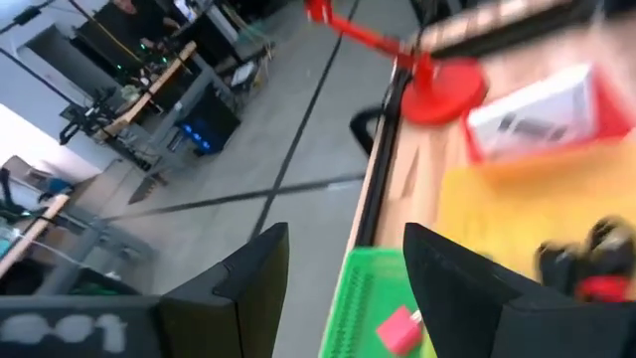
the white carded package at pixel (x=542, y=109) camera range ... 35 cm.
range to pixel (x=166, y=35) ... 366 cm.
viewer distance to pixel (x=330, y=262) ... 162 cm.
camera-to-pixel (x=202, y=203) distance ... 287 cm.
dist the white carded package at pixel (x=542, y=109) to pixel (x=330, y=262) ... 137 cm.
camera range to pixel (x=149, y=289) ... 241 cm.
